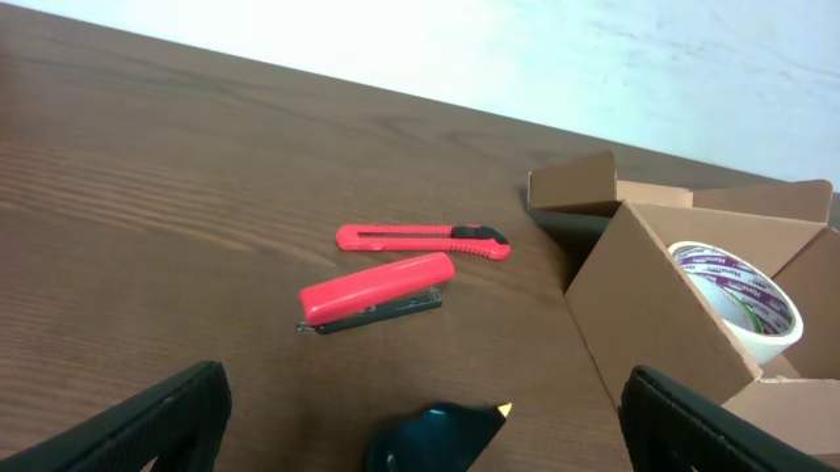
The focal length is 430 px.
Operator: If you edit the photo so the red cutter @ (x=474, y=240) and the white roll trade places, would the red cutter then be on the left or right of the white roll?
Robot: right
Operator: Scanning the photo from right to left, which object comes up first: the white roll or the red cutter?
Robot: the white roll
